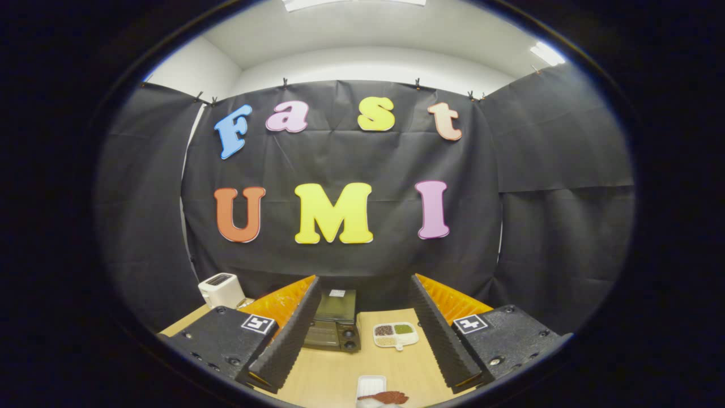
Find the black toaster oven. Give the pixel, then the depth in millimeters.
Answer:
[335,323], 391 millimeters

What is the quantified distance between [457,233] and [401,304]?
49.9 centimetres

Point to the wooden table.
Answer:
(335, 376)

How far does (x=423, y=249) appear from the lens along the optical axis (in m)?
0.816

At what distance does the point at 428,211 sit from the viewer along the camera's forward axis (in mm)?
818

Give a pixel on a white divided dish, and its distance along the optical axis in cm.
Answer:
[396,334], 51.2 cm

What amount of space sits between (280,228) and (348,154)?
50.9cm

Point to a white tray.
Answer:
(370,387)

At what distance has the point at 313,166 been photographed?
80.6 cm

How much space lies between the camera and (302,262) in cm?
77.9

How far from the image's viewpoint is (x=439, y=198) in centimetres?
82.4

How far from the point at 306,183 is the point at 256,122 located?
1.719ft

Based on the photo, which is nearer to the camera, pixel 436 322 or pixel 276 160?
pixel 436 322

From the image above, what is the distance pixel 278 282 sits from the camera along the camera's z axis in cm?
74.7

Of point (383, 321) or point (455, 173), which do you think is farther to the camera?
point (455, 173)

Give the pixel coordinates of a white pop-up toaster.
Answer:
(221, 289)

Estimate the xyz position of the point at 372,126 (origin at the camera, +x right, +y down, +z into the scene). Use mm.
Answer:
(23, -455, 827)

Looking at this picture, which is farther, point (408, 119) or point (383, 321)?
point (408, 119)

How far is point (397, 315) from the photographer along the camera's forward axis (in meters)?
0.668

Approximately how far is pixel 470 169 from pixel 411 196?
39.2 centimetres

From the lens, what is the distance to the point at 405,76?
2.770ft

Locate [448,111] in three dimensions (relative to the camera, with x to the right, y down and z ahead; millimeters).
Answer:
(482, -649, 862)
